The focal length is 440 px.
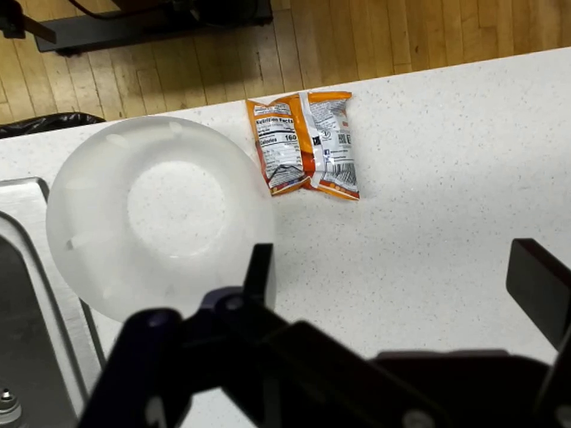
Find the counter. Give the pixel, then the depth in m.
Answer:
[461,196], 0.522 m

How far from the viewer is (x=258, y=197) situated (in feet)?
1.453

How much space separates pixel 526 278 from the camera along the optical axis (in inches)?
5.69

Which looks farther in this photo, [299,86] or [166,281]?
[299,86]

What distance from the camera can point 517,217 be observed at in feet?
1.761

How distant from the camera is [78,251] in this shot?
436mm

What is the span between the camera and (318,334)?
9.6 cm

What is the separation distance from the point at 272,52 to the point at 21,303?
3.179 ft

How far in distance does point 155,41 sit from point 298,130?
3.093 feet

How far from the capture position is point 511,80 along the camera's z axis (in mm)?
496

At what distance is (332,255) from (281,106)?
0.187 metres

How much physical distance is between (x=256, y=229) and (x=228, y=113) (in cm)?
12.5

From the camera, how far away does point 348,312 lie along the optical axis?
0.542 meters

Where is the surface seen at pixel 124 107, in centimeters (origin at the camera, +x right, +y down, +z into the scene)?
(-45.0, -29.9, 125.1)

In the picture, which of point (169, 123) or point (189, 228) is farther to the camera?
point (189, 228)

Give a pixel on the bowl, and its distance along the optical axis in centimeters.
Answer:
[160, 208], 48.0 centimeters

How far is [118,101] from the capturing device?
49.08 inches

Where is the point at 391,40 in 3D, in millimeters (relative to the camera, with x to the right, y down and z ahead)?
(319, -525, 1301)

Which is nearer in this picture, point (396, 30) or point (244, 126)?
point (244, 126)
